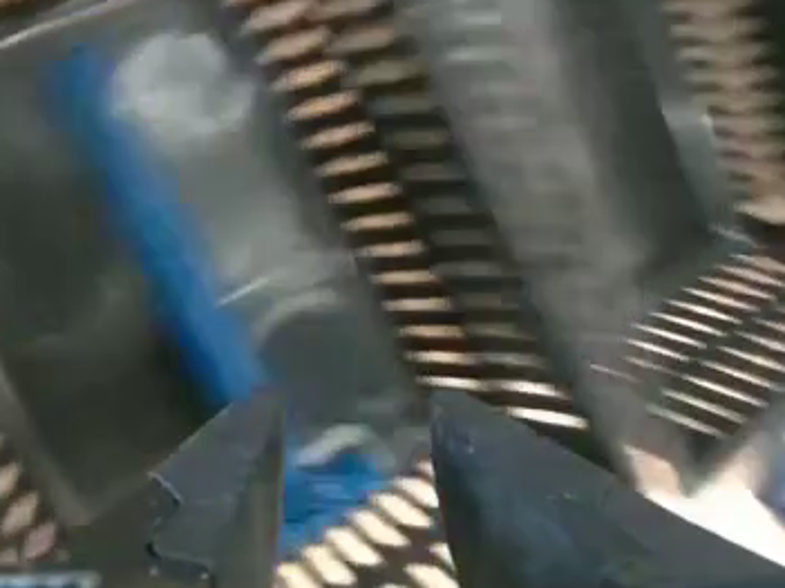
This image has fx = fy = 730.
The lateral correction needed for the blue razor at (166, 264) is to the left.
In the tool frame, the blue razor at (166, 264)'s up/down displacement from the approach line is 0.7cm up.
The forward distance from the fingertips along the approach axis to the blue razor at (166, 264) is 5.5cm.
